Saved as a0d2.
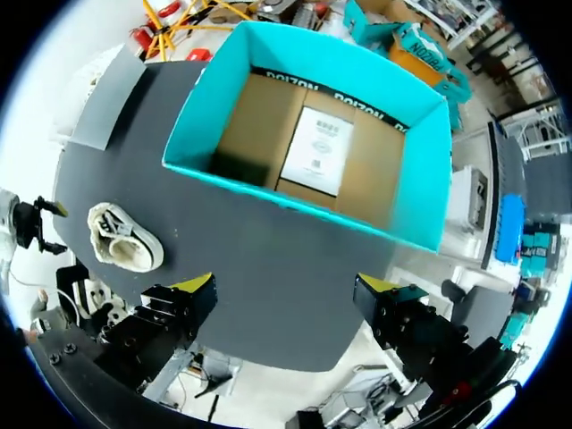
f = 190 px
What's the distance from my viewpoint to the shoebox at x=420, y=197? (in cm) 28.1
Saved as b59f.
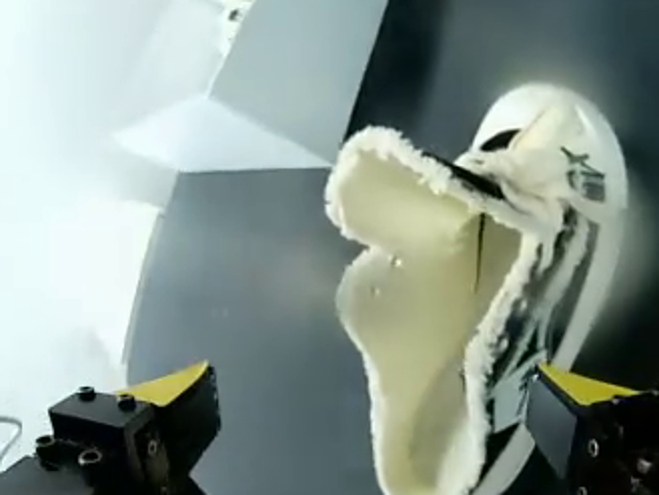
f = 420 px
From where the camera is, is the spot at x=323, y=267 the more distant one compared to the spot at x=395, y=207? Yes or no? Yes
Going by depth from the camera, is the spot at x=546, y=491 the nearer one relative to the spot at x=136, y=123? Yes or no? Yes
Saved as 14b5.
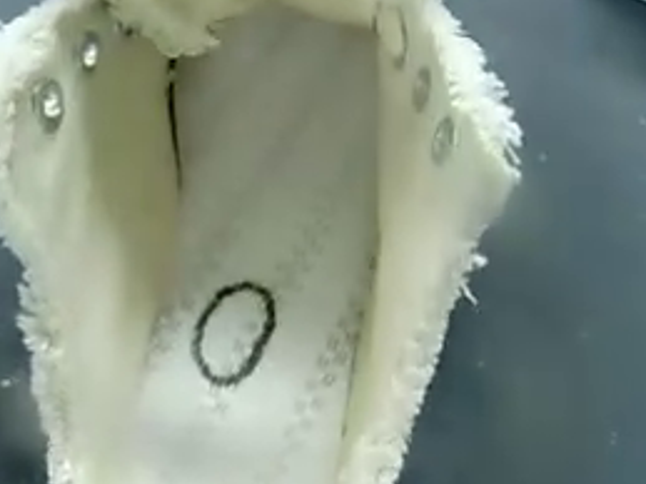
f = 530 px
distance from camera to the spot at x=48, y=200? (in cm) 9.0
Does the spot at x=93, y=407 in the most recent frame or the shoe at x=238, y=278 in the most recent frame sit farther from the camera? shoe at x=238, y=278 in the most recent frame
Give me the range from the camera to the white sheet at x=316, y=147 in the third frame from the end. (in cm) 35.3
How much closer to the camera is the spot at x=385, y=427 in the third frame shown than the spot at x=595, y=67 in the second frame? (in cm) 13.0
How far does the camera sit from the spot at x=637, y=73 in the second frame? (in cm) 20.4
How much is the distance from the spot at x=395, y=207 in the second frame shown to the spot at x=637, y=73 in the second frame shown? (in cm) 19.5
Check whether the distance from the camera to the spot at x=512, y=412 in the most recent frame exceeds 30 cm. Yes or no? No
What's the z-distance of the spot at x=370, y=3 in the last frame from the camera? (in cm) 12.7
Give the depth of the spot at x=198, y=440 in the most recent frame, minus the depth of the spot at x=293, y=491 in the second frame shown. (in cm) -18.6
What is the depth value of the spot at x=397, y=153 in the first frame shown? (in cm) 35.9
